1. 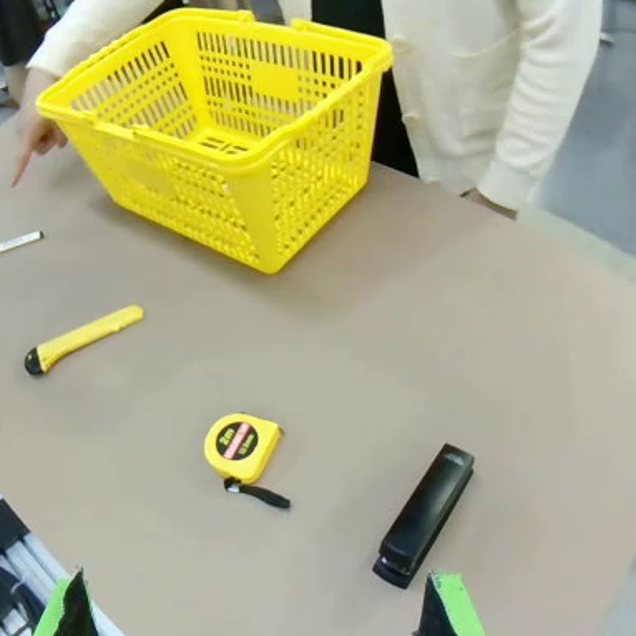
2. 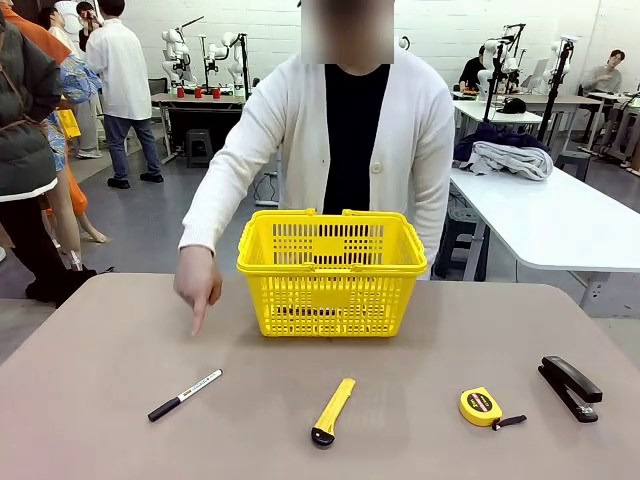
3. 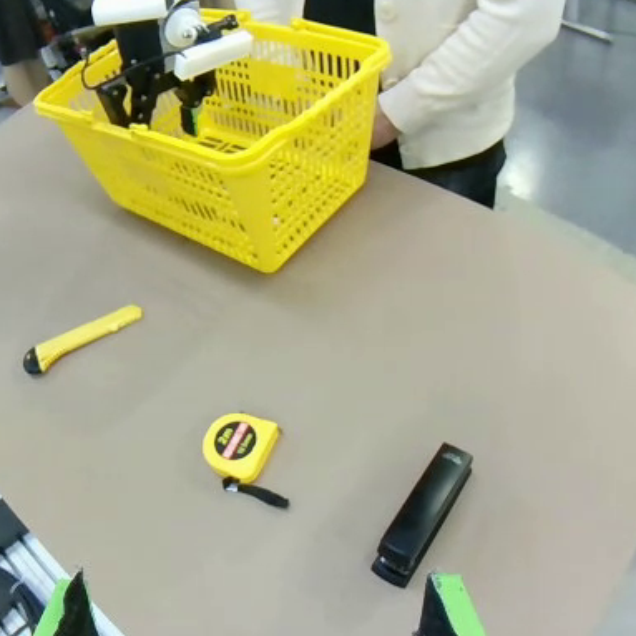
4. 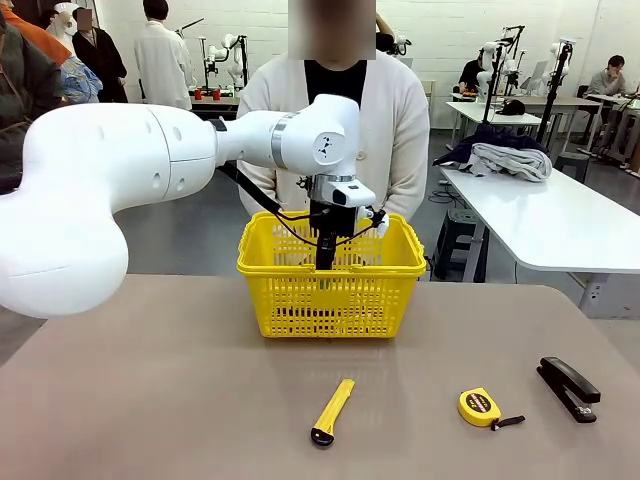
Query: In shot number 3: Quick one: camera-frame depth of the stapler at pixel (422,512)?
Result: Looking through the camera, the stapler at pixel (422,512) is about 444 millimetres away.
